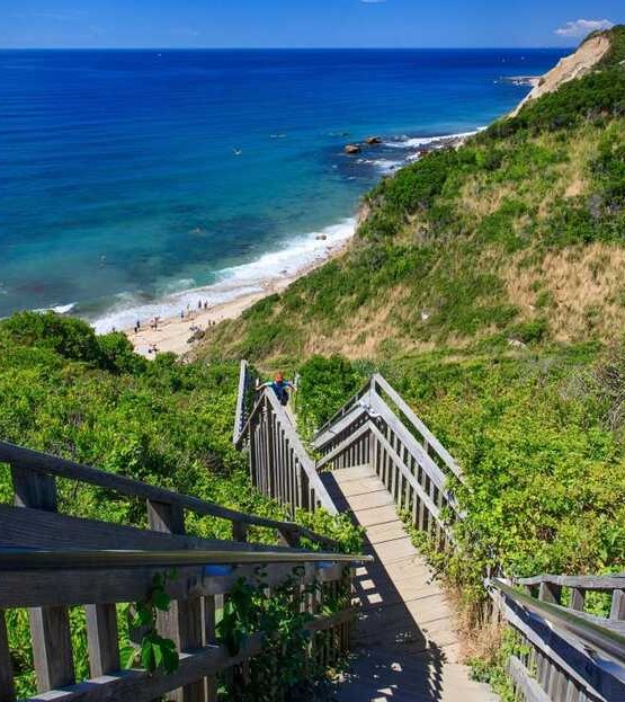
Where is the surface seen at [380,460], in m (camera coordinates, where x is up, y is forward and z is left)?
(-1.33, 8.18, -0.82)

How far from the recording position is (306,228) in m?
47.7

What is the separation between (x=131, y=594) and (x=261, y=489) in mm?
7038

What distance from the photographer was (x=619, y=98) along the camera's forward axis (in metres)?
26.0

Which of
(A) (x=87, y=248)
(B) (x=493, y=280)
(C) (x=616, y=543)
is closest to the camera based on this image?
(C) (x=616, y=543)

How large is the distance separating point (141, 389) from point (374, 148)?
65750mm

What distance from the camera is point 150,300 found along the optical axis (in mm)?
36715

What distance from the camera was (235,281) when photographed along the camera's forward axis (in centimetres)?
3900

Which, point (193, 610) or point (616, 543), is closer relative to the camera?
point (193, 610)

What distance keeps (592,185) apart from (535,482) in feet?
63.9

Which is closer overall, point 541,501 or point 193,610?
point 193,610

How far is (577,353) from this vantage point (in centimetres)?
1551

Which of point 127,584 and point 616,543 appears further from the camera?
point 616,543

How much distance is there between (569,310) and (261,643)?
56.6 feet

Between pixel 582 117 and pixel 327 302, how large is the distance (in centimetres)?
1271

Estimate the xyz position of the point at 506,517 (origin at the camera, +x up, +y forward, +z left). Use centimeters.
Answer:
(-136, 552, -158)

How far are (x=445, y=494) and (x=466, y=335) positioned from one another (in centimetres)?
1383

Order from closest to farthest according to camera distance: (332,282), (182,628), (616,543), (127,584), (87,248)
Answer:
1. (127,584)
2. (182,628)
3. (616,543)
4. (332,282)
5. (87,248)

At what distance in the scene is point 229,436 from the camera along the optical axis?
1177 cm

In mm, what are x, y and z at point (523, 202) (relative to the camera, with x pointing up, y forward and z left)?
(5209, 23545, -7365)

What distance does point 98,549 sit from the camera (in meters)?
2.13

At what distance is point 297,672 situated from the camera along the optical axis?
378cm

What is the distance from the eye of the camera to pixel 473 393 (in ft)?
37.8
